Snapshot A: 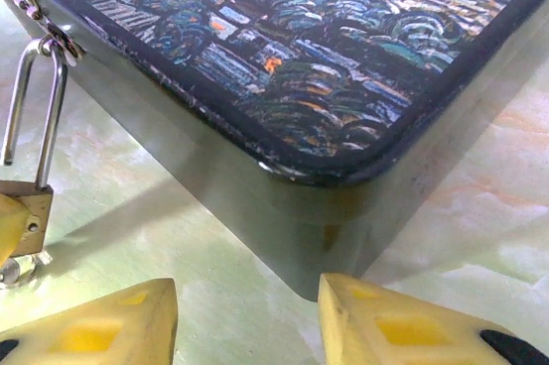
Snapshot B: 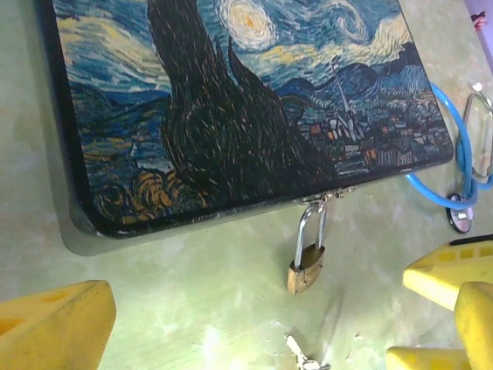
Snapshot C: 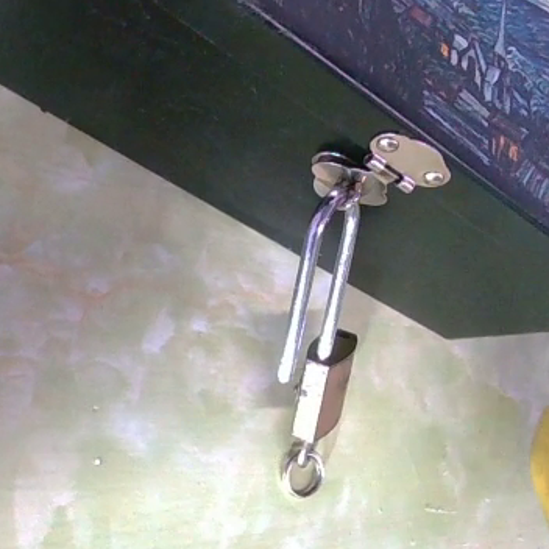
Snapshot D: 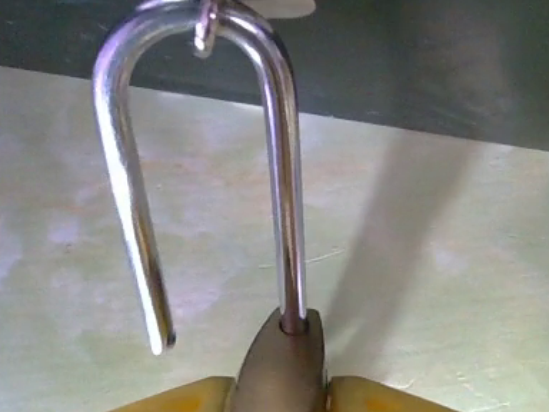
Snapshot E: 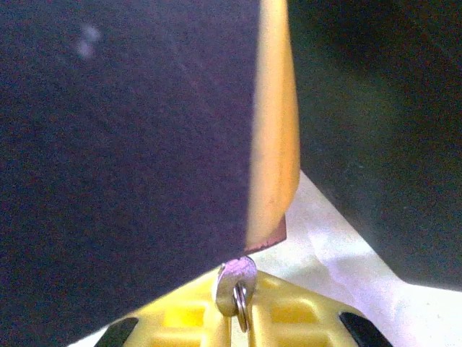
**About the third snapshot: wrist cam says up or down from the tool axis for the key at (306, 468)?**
down

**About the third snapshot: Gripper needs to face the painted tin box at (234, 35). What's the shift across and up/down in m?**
0.001 to the right, 0.041 up

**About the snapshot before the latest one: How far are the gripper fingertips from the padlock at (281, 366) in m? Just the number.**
0.012

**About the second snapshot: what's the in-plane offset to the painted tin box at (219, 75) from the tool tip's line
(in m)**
0.029 to the left, 0.035 up

